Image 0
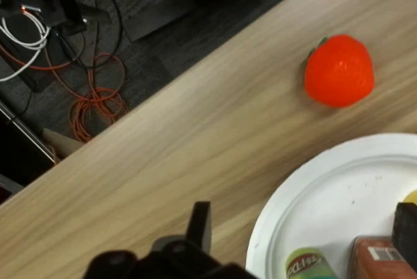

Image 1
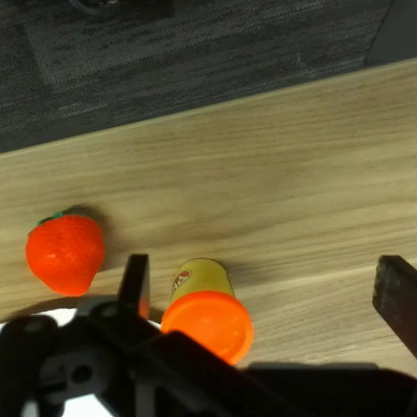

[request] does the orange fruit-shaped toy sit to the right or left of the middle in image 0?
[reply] right
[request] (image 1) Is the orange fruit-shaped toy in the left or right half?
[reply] left
